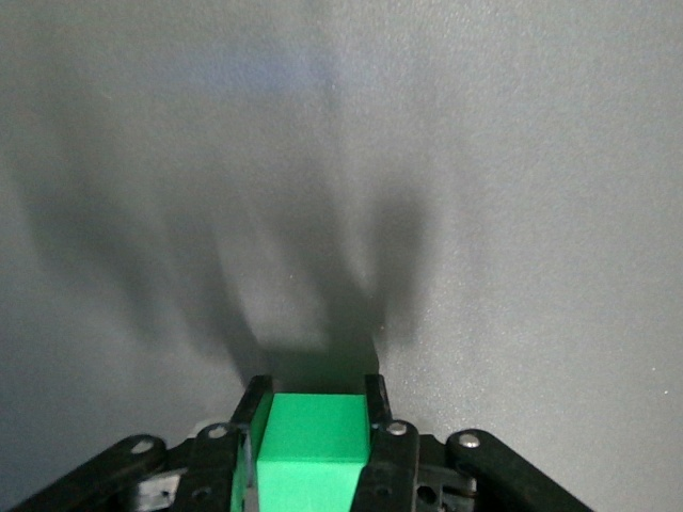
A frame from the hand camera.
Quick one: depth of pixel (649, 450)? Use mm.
About 169 millimetres from the camera.
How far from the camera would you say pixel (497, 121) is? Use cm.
13.0 centimetres from the camera.
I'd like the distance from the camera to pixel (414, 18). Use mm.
Estimated at 121 millimetres.
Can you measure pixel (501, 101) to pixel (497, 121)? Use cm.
Just about 0.6 centimetres.
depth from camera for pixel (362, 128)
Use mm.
I'd say 131 millimetres.
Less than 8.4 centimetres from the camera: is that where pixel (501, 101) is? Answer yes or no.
No
